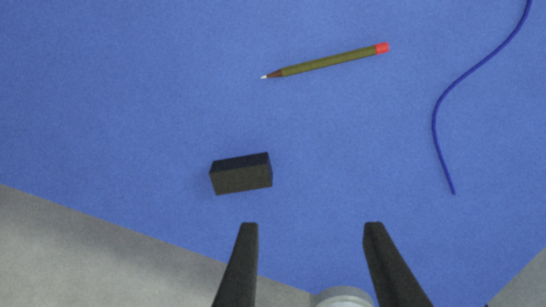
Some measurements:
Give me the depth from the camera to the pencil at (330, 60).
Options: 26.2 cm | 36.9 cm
36.9 cm

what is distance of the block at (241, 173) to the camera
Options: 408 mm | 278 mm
408 mm

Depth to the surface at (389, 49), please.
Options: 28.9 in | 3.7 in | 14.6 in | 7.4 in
14.6 in

